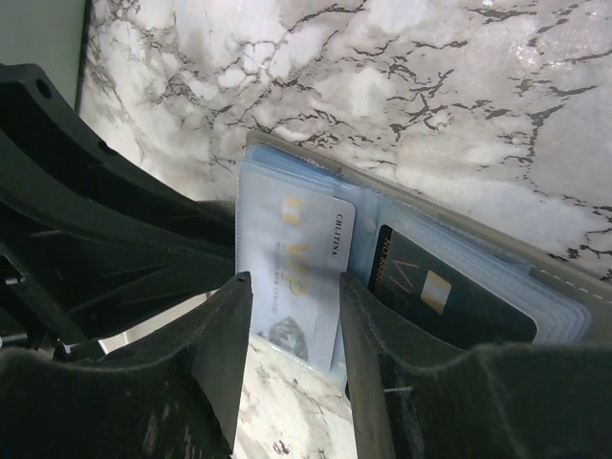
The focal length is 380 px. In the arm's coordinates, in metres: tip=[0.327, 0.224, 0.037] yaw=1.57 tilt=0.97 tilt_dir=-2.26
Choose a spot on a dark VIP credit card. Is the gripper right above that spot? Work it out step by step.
Dark VIP credit card: at (413, 282)
Where the gripper would land: (313, 273)
Gap right in the picture ≈ 0.048 m
Gap up in the picture ≈ 0.013 m, ignoring height (the point only appears below the landing spot because of the viewpoint)
Picture right, in the arm's axes = (cos(yaw), sin(yaw)) = (cos(1.57), sin(1.57)) = (0.001, 1.000)
Picture up, in the arm's axes = (-sin(yaw), cos(yaw)) = (-1.000, 0.001)
Move = gap right × picture right + gap up × picture up = 0.048 × (0.001, 1.000) + 0.013 × (-1.000, 0.001) = (-0.013, 0.048) m
Goal = tip + move = (0.327, 0.224) + (-0.013, 0.048) = (0.314, 0.272) m
Length of the move = √((-0.013)² + 0.048²) = 0.050 m
Lined up (within 0.02 m)? 0.050 ≥ 0.02, so no
